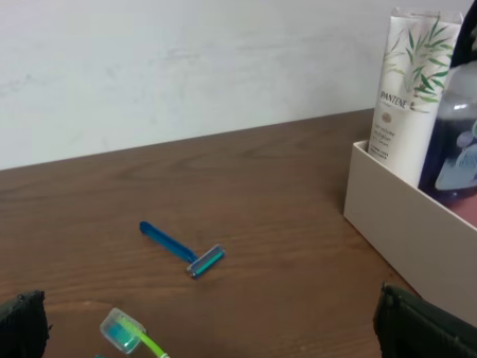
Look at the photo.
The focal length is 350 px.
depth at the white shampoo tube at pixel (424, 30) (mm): 258
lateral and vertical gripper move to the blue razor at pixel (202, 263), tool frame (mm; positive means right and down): [-1, 145]
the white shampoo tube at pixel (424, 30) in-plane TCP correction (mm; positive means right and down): [167, -63]
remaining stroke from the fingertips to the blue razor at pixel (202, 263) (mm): 197
